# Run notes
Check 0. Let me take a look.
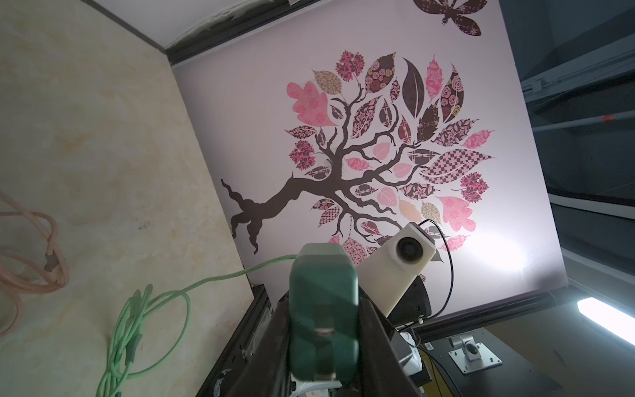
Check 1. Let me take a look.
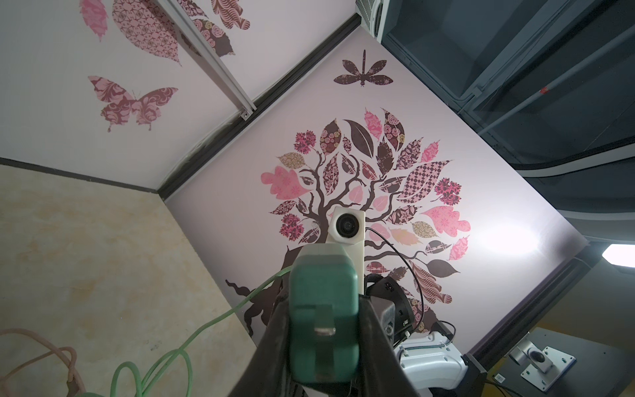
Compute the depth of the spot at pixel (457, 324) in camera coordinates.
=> 0.664 m
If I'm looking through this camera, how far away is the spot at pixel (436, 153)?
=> 0.749 m
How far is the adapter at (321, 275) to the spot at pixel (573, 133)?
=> 3.613 m
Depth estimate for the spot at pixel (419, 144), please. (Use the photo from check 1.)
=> 0.759 m
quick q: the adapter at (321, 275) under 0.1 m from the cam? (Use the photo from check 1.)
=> yes
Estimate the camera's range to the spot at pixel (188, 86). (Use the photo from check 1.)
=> 0.615 m
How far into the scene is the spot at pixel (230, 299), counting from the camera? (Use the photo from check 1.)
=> 0.742 m
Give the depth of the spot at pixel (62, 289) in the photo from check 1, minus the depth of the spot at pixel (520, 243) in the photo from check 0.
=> -0.333 m
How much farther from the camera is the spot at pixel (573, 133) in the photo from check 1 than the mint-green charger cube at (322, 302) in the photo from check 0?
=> 2.305 m
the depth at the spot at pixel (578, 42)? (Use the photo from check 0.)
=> 2.125 m
